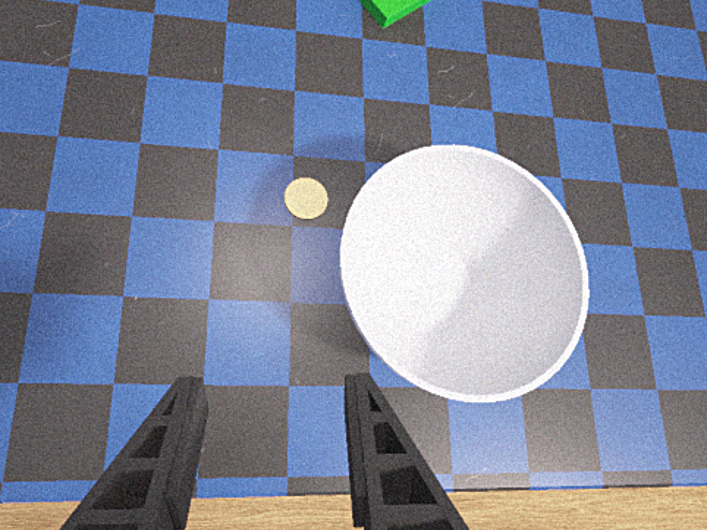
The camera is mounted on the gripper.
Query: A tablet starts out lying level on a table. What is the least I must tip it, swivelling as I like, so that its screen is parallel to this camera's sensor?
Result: approx. 20°
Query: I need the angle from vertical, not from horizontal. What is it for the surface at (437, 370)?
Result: approx. 35°
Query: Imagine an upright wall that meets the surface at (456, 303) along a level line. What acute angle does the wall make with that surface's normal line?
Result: approx. 0°
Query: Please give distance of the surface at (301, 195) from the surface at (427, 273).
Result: approx. 0.082 m
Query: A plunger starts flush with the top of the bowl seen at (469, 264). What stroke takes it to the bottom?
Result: approx. 0.050 m
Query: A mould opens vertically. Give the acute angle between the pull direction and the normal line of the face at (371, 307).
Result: approx. 47°
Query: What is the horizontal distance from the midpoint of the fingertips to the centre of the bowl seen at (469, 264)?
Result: approx. 0.110 m
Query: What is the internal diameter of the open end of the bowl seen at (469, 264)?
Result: approx. 0.115 m
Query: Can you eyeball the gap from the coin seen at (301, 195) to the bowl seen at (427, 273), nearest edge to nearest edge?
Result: approx. 0.031 m
